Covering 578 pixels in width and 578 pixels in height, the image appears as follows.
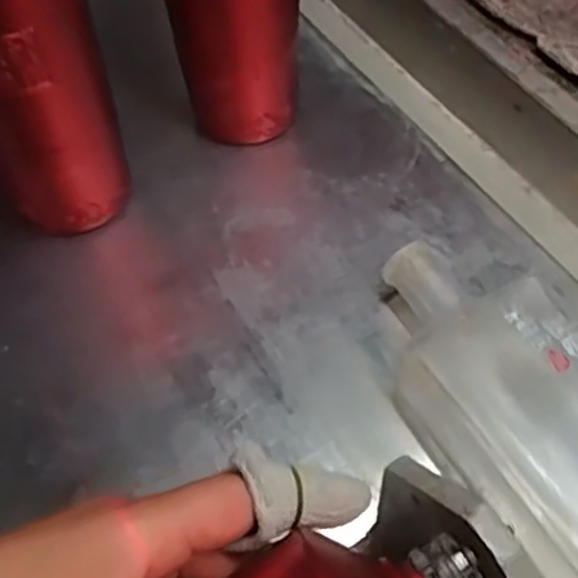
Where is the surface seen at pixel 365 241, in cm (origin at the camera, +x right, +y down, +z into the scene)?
(4.9, -3.0, 47.5)

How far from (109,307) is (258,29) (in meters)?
0.19

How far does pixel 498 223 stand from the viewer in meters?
0.48

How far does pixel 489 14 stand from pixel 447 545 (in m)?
0.42

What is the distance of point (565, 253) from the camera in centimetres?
49.8

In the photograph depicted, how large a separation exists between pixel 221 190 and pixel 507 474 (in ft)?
0.85

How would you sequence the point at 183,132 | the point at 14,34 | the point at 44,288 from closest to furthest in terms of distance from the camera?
the point at 14,34
the point at 44,288
the point at 183,132

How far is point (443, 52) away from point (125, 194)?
0.822 ft

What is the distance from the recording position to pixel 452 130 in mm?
573

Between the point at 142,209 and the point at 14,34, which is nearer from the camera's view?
the point at 14,34

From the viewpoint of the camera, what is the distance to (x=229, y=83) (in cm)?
49.0

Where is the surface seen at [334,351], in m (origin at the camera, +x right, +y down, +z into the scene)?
(0.027, 0.035, 0.435)

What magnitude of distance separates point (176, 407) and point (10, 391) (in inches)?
3.57

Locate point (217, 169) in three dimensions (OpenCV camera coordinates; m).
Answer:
(-0.047, -0.081, 0.513)

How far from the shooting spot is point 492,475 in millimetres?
350

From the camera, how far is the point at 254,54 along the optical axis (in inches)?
18.35

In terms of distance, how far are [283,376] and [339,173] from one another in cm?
15.6

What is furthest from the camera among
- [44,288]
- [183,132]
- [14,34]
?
[183,132]

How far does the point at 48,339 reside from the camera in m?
0.44

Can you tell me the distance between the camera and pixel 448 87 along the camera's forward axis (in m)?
0.57

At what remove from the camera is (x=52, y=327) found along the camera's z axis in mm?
441

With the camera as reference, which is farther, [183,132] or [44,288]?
[183,132]
